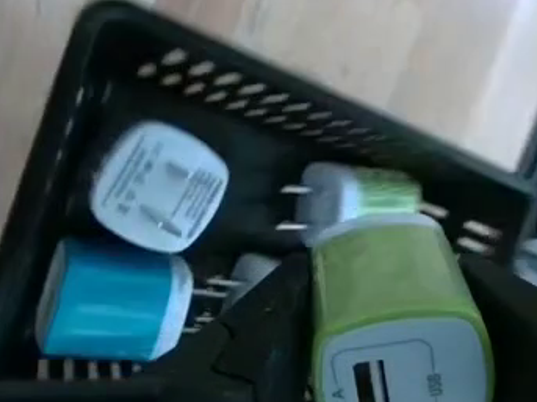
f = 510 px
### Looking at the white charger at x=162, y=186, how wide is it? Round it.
Approximately 0.03 meters

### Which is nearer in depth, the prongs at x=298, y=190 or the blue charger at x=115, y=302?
The blue charger

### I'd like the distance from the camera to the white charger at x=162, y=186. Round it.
Approximately 0.13 meters

